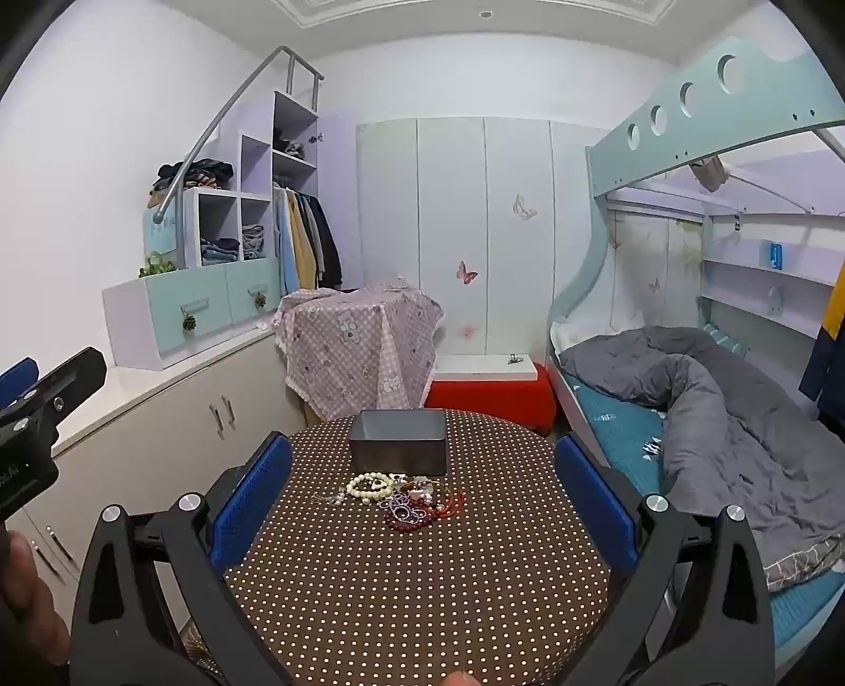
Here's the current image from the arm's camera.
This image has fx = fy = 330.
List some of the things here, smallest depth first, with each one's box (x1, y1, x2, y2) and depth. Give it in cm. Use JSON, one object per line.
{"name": "cream bead bracelet", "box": [346, 472, 394, 504], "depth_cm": 41.0}
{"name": "dark gray box", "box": [349, 409, 447, 477], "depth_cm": 44.5}
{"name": "folded clothes", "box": [148, 159, 234, 207], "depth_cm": 93.4}
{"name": "pink patterned cloth", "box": [272, 279, 443, 421], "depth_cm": 124.6}
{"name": "folded clothes", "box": [242, 224, 265, 260], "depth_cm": 126.6}
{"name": "red storage bench", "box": [425, 363, 557, 435], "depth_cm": 162.9}

